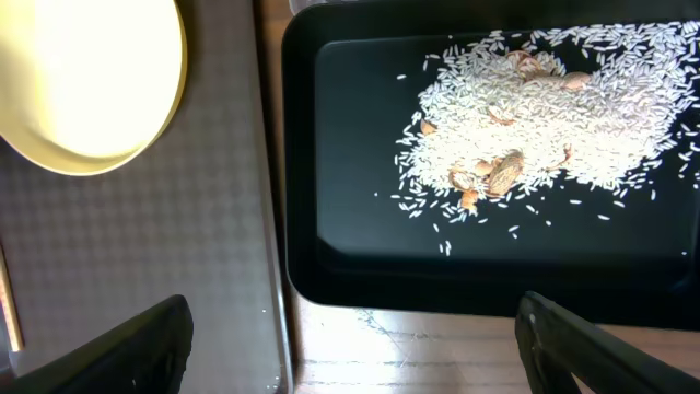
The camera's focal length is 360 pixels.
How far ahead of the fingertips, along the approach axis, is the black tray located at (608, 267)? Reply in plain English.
Measured along the approach axis, the fingertips are short of the black tray located at (608, 267) by 12.2 centimetres.

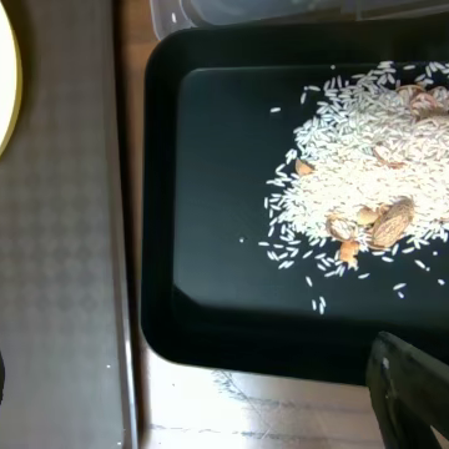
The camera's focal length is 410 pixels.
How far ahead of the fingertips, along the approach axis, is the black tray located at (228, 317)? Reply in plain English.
Measured along the approach axis, the fingertips are short of the black tray located at (228, 317) by 14.3 centimetres.

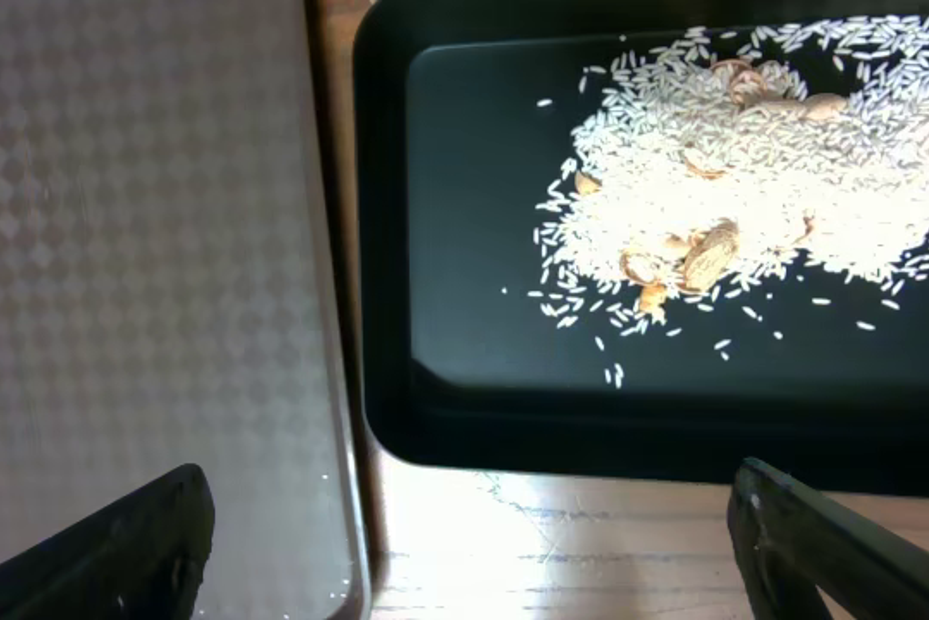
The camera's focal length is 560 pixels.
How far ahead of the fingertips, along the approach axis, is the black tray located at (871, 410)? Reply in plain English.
Measured along the approach axis, the fingertips are short of the black tray located at (871, 410) by 12.3 centimetres.

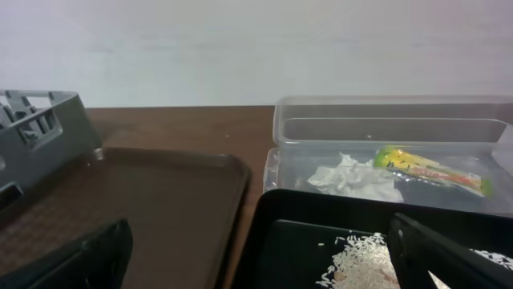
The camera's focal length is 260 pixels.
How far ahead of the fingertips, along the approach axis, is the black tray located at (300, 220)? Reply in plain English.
Measured along the approach axis, the fingertips are short of the black tray located at (300, 220) by 17.0 centimetres.

